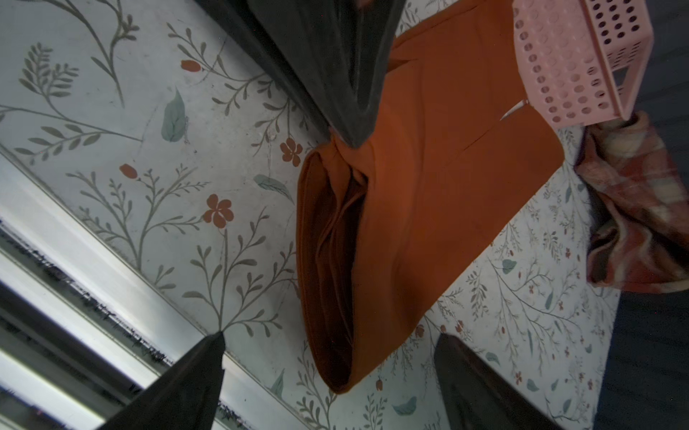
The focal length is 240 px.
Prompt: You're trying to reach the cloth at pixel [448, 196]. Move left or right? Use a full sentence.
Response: For alignment with the cloth at pixel [448, 196], the direction of travel is right.

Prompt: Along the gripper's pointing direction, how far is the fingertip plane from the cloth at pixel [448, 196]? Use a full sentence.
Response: The along-axis distance from the fingertips to the cloth at pixel [448, 196] works out to 6.8 inches.

